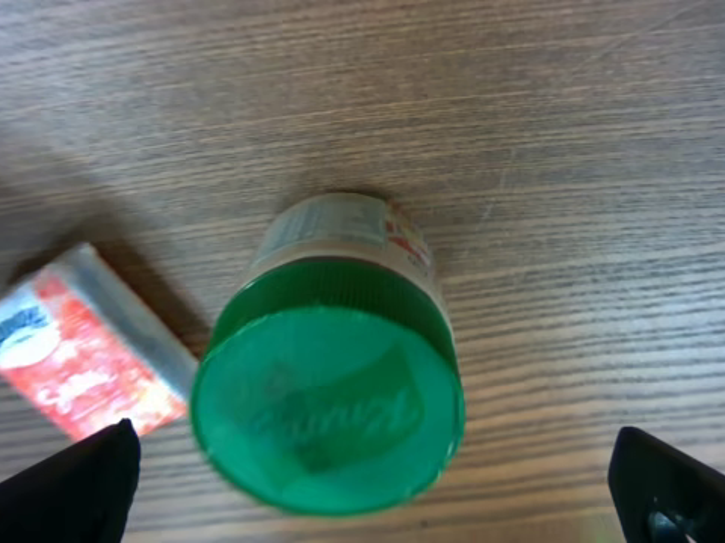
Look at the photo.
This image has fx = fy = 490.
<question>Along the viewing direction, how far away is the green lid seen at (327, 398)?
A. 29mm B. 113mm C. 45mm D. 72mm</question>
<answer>B</answer>
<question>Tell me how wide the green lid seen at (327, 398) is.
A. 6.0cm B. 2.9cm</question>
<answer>A</answer>
